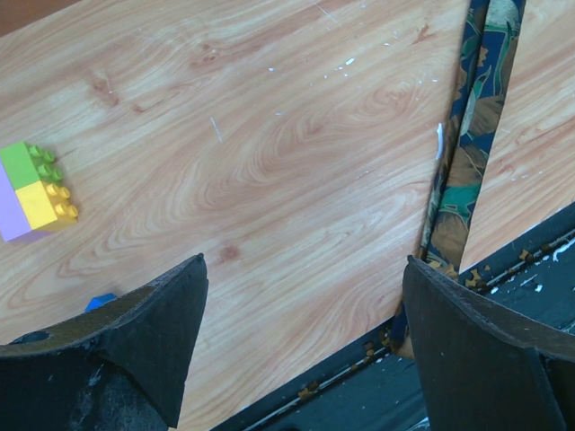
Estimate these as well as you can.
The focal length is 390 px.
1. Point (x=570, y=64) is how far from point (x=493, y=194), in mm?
152
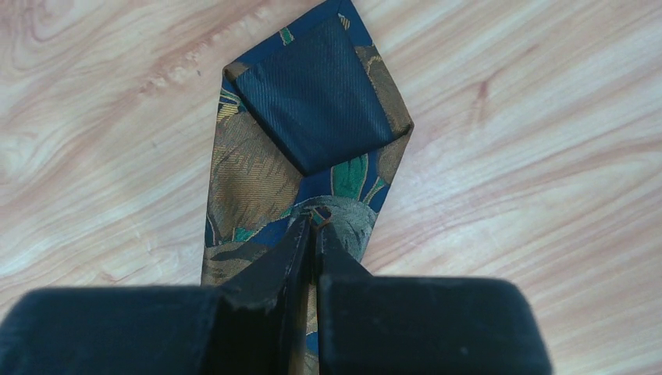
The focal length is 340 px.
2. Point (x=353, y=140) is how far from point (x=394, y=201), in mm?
35
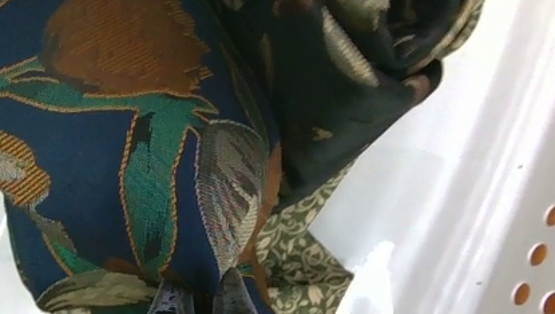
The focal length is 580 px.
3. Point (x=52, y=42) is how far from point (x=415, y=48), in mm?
93
